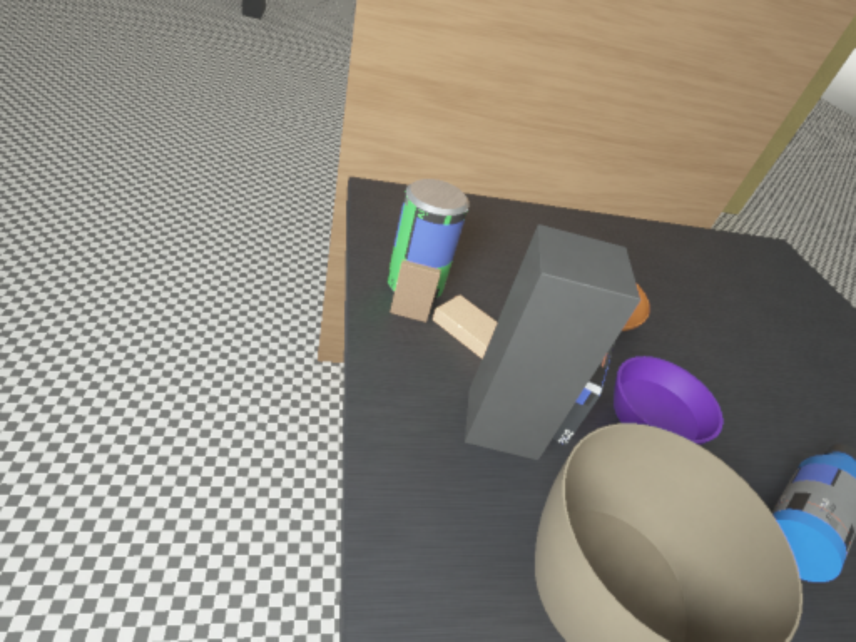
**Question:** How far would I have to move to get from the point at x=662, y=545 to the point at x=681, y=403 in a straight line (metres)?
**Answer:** 0.18 m

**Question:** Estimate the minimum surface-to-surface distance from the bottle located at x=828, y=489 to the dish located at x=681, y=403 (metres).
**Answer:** 0.07 m

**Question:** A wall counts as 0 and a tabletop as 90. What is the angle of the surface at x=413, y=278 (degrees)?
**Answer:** 0°

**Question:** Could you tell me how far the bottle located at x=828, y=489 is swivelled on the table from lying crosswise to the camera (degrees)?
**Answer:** 42°

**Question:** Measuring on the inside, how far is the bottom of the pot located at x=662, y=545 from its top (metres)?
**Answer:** 0.10 m

